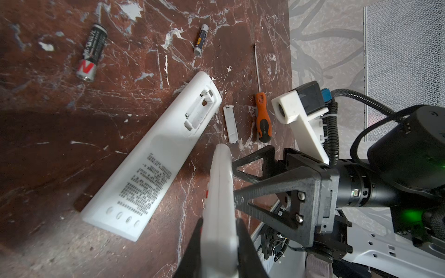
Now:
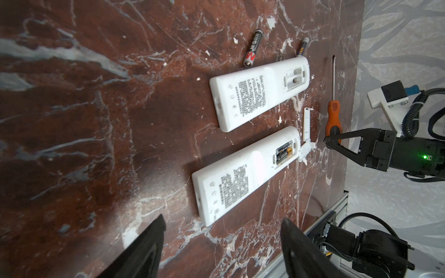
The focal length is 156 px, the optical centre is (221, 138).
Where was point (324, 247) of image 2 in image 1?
[279, 235]
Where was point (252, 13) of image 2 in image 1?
[82, 0]
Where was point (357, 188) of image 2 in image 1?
hidden
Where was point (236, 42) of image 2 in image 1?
[48, 48]
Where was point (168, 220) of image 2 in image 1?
out of view
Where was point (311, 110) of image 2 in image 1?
[234, 107]
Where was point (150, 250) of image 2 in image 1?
on the gripper
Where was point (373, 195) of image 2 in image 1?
hidden
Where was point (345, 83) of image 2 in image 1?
[277, 66]
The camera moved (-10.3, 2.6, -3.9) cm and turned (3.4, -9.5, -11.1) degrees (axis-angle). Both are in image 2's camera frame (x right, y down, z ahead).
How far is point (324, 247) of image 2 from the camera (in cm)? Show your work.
In image 1: (279, 235)
Lens distortion: small, but non-square pixels can throw off triangulation
Estimated depth ≈ 40.3 cm
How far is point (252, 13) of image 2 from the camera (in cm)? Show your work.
In image 1: (82, 0)
Lens distortion: small, but non-square pixels can throw off triangulation
Estimated depth ≈ 18.1 cm
